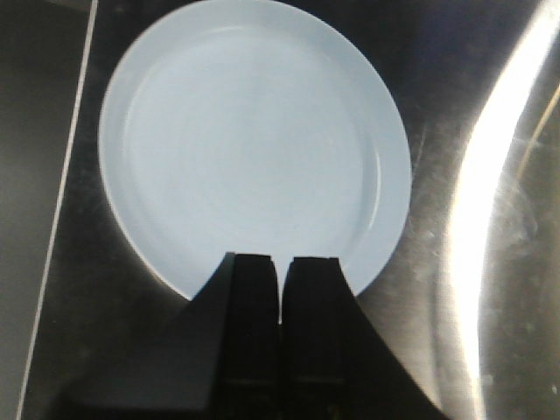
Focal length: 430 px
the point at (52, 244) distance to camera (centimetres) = 22.9
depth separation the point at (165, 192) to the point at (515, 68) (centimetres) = 12.7
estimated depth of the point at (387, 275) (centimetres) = 28.1
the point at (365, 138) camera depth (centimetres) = 28.3
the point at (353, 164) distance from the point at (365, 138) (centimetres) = 2.0
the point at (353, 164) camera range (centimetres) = 28.0
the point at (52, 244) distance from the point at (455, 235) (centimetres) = 25.7
